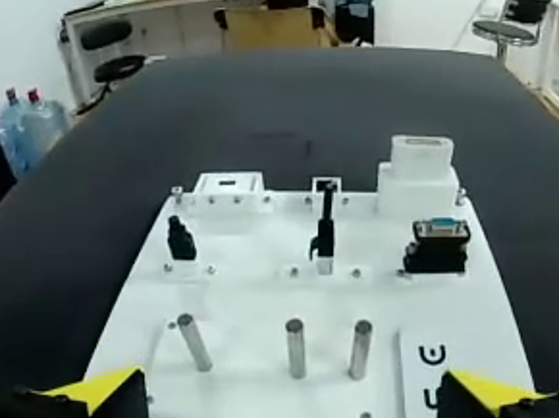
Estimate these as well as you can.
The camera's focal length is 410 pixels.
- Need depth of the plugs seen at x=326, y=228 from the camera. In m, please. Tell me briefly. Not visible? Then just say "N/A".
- Estimated at 0.242 m.
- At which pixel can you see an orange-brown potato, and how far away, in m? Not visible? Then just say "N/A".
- N/A
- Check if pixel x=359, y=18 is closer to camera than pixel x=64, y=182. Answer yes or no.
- No
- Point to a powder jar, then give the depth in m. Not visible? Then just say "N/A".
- N/A
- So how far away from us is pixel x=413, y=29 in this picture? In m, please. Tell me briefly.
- Looks like 2.574 m.
